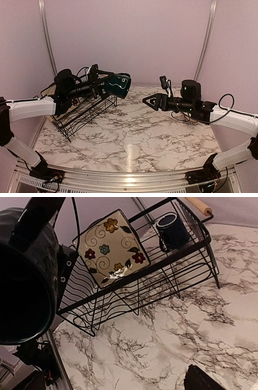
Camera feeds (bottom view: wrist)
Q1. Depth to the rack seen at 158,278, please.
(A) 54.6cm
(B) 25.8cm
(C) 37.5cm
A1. (A) 54.6cm

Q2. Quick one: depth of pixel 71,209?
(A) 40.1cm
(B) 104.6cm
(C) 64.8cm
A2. (C) 64.8cm

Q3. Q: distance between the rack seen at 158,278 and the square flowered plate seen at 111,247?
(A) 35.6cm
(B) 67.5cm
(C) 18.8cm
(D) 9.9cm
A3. (C) 18.8cm

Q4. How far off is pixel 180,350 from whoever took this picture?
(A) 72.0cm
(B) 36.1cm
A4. (B) 36.1cm

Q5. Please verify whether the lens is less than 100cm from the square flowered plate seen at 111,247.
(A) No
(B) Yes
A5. (B) Yes

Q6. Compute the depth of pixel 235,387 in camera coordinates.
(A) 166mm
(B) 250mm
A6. (B) 250mm

